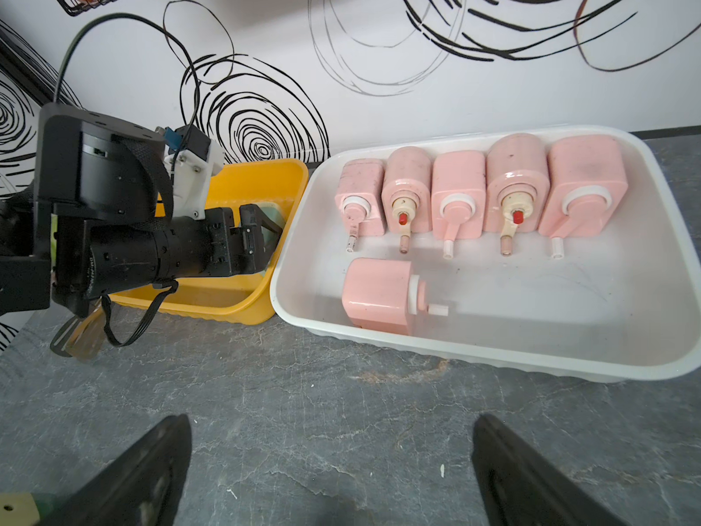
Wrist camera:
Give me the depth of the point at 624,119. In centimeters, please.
41.0 cm

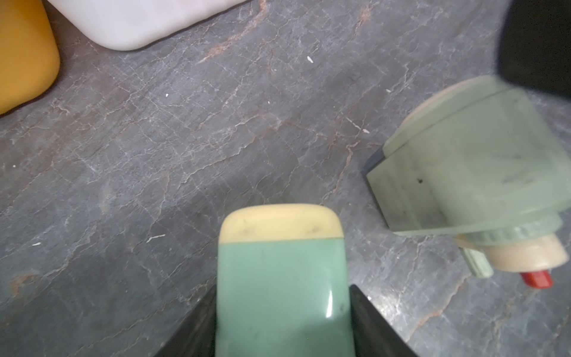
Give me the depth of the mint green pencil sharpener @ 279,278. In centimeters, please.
7.5 cm

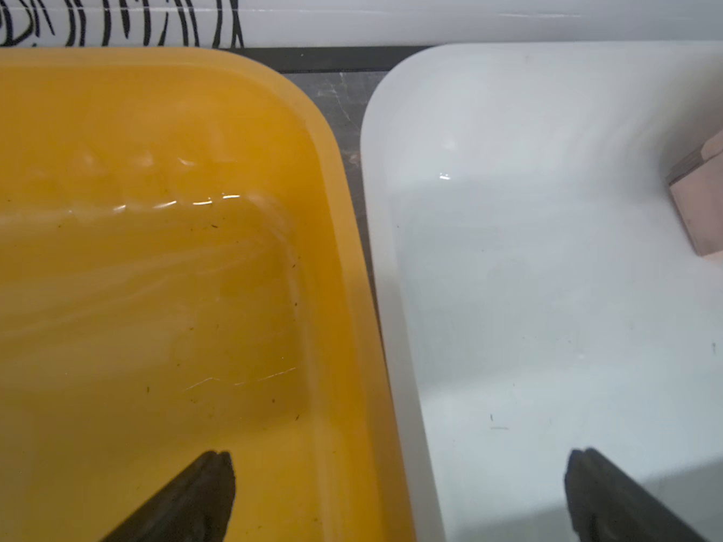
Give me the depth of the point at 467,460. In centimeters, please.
16.3 cm

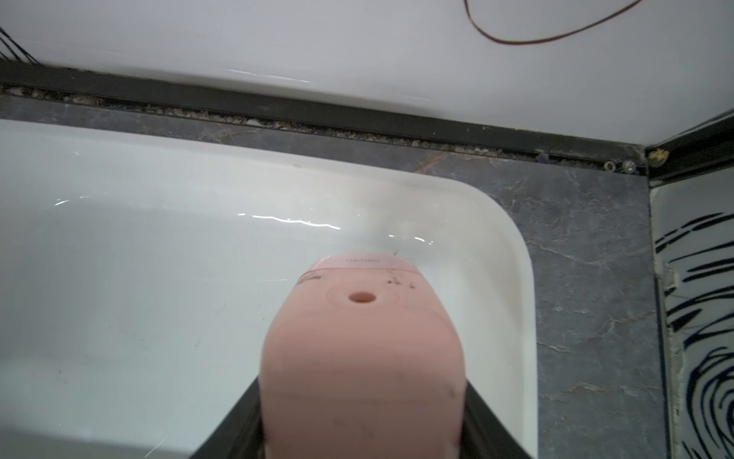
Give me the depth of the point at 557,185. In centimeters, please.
22.6 cm

